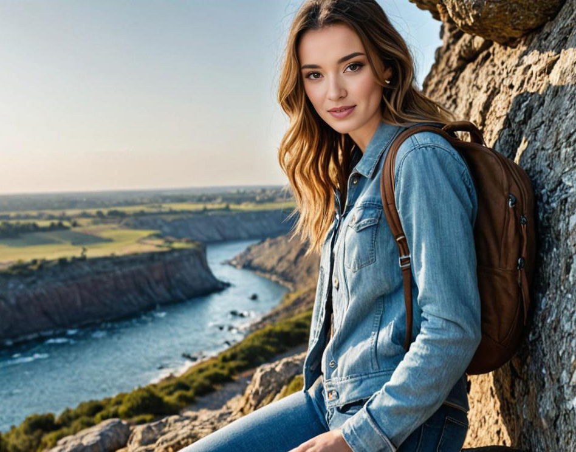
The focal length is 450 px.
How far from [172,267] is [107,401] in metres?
40.4

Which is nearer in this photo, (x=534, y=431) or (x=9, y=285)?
(x=534, y=431)

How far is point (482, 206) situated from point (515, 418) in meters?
1.15

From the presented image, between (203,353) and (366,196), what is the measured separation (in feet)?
123

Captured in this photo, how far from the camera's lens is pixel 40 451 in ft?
43.8

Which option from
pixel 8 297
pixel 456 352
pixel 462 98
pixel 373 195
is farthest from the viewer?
pixel 8 297

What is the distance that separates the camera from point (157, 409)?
13.2 metres

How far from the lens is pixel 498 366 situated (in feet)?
6.11

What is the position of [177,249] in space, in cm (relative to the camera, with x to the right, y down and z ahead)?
(-1444, 305, 5925)

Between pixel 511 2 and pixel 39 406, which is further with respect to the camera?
pixel 39 406

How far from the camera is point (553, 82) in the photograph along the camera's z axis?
2176mm

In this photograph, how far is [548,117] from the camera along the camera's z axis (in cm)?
210

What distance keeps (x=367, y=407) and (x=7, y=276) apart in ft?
175

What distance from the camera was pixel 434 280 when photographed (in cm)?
146

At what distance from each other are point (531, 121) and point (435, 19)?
1885 millimetres

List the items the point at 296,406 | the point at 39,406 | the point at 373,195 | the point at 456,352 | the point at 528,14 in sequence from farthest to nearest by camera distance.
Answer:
the point at 39,406 → the point at 528,14 → the point at 296,406 → the point at 373,195 → the point at 456,352

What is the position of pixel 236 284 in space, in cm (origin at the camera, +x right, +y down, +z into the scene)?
(-749, 845, 6556)

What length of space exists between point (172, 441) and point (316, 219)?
15.2ft

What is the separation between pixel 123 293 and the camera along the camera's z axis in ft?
170

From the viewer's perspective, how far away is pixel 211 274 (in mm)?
63781

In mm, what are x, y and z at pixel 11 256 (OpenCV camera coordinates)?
(-34623, 3847, 57031)

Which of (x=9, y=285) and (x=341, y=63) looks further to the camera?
(x=9, y=285)

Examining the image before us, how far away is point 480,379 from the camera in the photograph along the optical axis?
8.92 feet
